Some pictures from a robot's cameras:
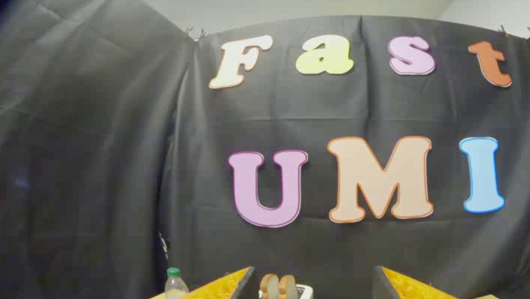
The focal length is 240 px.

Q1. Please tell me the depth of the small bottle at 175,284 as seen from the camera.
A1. 45.3 centimetres.

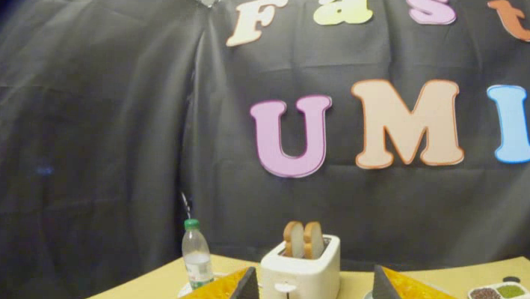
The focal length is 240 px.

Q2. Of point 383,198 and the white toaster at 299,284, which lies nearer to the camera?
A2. The white toaster at 299,284.

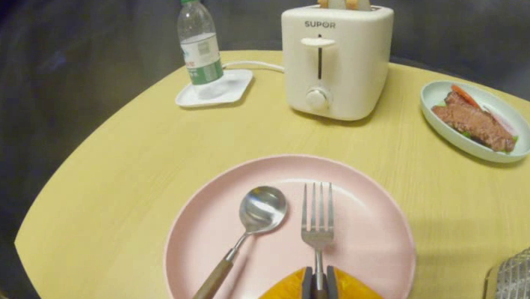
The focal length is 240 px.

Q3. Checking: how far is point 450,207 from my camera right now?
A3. 19.4 centimetres.

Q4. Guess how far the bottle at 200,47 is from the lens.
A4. 36.6 centimetres.

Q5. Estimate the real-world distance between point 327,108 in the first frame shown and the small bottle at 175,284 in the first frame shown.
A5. 79.0 centimetres.

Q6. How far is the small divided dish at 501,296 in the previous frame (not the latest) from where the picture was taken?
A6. 23.3 centimetres.

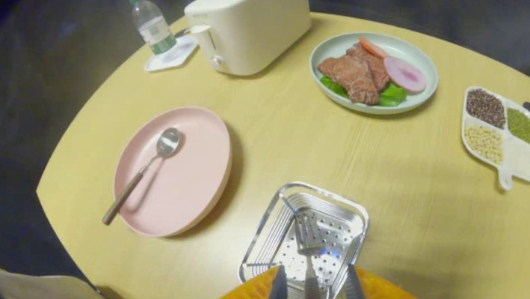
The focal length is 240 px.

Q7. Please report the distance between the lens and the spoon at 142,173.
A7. 33.1 centimetres.

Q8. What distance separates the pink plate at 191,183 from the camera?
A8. 32.8 centimetres.

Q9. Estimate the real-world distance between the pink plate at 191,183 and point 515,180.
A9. 46.3 centimetres.

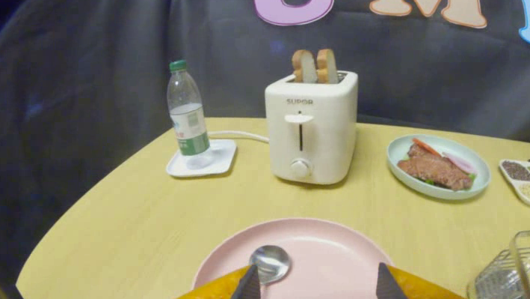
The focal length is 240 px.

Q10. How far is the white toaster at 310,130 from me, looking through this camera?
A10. 33.2 centimetres.

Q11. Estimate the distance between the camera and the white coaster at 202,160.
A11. 47.8 centimetres.

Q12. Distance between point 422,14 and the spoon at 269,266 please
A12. 72.5 centimetres.

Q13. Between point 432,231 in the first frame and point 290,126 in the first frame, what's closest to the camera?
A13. Point 432,231 in the first frame.

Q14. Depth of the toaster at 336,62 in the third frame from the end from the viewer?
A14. 25.8 centimetres.

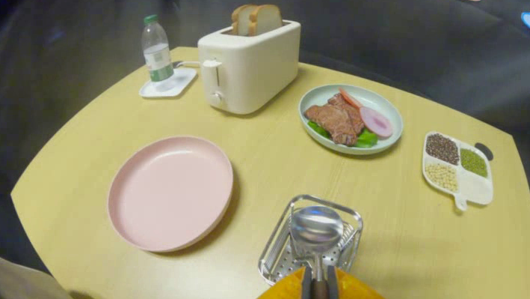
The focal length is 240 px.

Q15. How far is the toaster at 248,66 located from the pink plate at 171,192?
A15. 25.6 centimetres.

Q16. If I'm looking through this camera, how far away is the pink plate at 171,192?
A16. 35.6 centimetres.

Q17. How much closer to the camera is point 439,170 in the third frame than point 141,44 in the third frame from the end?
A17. 61.3 centimetres.

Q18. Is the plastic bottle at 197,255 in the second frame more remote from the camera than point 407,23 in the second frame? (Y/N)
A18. N.

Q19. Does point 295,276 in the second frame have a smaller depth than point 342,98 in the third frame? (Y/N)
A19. N.

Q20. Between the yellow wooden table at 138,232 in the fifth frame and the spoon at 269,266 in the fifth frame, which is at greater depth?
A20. The yellow wooden table.

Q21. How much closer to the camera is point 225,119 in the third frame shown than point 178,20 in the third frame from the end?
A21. 32.4 centimetres.

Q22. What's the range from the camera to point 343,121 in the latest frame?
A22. 39.1 centimetres.

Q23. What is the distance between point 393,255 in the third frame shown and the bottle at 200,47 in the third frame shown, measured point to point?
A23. 41.8 centimetres.

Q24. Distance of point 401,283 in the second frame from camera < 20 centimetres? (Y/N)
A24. Y.

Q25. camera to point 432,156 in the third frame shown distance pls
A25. 25.0 centimetres.

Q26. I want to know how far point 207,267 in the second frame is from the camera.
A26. 48.1 centimetres.

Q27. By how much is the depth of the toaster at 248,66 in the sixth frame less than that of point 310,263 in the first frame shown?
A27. 32.6 centimetres.

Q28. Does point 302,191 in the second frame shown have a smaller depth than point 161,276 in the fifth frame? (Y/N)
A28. N.

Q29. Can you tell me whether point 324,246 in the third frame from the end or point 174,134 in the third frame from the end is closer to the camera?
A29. Point 324,246 in the third frame from the end.

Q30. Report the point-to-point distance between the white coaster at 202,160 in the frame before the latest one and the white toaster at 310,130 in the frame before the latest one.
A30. 24.2 centimetres.

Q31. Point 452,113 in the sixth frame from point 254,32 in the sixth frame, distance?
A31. 51.1 centimetres.

